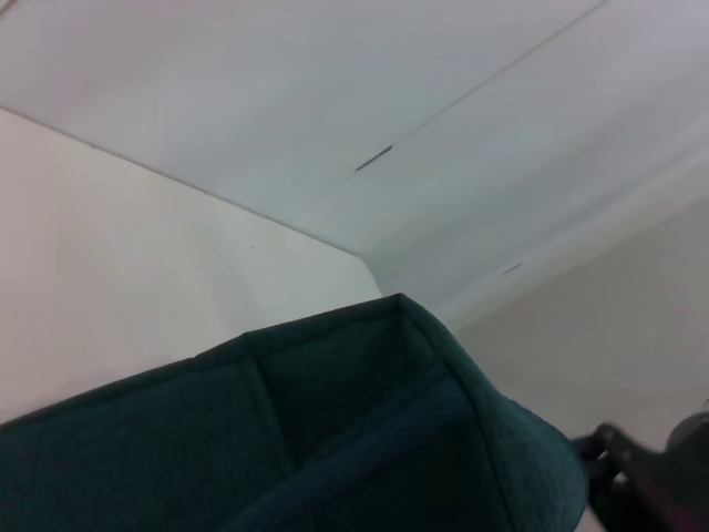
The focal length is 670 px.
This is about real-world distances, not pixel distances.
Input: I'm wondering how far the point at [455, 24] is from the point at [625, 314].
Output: 123.3 cm
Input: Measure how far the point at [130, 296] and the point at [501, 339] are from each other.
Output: 136.0 cm
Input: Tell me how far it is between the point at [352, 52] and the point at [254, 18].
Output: 9.8 cm
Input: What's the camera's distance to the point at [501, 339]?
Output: 167.9 cm
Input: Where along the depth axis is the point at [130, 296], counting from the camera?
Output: 43.2 cm
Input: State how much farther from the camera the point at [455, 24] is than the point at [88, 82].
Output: 11.0 cm
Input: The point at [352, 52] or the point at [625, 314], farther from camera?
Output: the point at [625, 314]
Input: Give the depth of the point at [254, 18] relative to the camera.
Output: 44.1 cm
